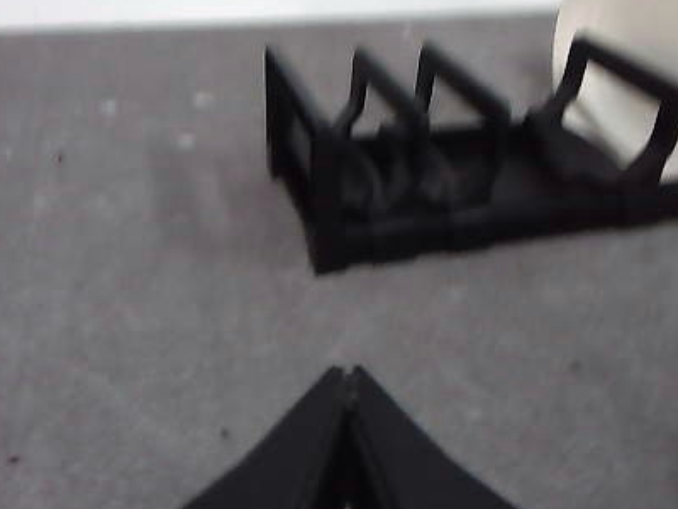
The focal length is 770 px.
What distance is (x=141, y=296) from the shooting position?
0.35 m

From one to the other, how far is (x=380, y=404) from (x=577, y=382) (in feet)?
0.73

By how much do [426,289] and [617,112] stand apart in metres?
0.21

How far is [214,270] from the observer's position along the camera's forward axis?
1.223ft

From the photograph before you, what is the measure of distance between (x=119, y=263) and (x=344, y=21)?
0.44 metres

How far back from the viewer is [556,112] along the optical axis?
1.592ft

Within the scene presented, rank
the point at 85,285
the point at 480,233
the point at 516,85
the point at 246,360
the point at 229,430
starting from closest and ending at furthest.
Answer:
the point at 229,430 < the point at 246,360 < the point at 85,285 < the point at 480,233 < the point at 516,85

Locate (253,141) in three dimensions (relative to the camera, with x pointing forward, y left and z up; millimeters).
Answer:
(498, 56, 73)

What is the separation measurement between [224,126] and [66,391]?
0.846 ft

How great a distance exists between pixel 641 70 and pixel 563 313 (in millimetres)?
158

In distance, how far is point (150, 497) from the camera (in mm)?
261

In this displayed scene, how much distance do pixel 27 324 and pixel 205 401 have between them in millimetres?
94

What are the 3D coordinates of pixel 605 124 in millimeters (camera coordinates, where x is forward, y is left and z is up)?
(487, -169, 82)

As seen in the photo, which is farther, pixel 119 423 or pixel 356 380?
pixel 119 423

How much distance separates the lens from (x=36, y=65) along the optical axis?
0.60 meters

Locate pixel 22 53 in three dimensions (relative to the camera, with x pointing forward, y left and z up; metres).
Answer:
(0.624, 0.255, 0.163)

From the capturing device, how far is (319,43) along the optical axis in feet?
2.21

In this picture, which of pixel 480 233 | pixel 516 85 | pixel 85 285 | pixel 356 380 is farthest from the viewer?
pixel 516 85

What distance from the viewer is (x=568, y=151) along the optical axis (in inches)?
17.96

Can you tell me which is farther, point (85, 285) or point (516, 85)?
point (516, 85)

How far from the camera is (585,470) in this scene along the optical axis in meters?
0.28

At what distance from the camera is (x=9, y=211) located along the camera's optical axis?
16.36 inches

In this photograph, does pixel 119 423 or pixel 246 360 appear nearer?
pixel 119 423
